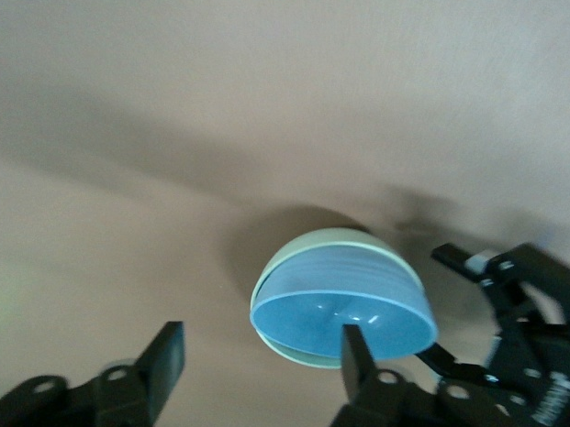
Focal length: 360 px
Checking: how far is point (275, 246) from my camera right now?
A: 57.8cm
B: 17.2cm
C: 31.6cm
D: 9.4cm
C
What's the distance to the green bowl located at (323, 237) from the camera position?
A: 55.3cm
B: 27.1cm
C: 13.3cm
B
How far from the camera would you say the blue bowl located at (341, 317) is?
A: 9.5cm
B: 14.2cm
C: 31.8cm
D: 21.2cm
C
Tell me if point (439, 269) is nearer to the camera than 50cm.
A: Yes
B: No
A
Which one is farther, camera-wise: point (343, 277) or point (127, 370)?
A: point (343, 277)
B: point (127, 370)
A
